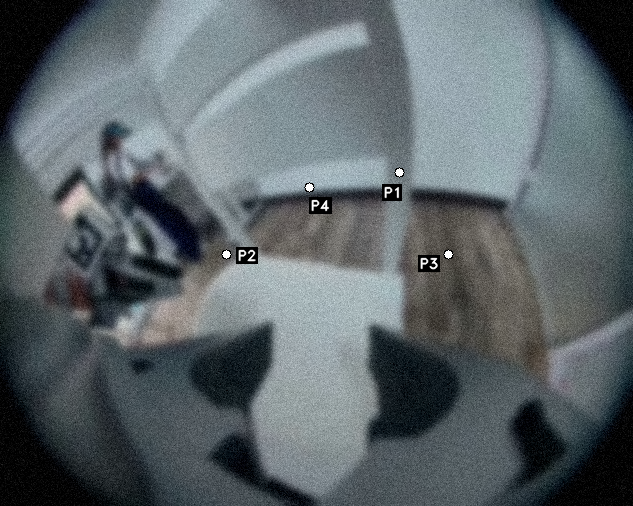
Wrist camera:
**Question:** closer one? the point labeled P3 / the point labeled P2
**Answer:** the point labeled P3

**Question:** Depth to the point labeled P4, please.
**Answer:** 1.262 meters

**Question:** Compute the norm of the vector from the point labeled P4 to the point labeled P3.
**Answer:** 1.158 meters

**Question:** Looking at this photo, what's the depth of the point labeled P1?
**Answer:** 0.128 meters

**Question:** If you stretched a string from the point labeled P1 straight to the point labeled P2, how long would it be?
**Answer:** 1.484 meters

